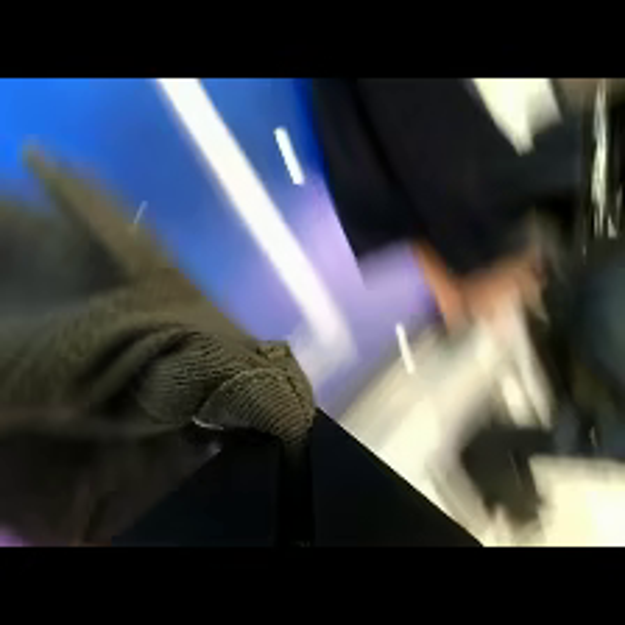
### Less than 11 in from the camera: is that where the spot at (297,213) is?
no

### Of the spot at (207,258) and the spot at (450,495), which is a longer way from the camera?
the spot at (450,495)

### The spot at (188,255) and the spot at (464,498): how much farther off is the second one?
about 7 in

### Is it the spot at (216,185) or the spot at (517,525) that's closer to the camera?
the spot at (216,185)

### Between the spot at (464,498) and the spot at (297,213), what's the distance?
about 15 in

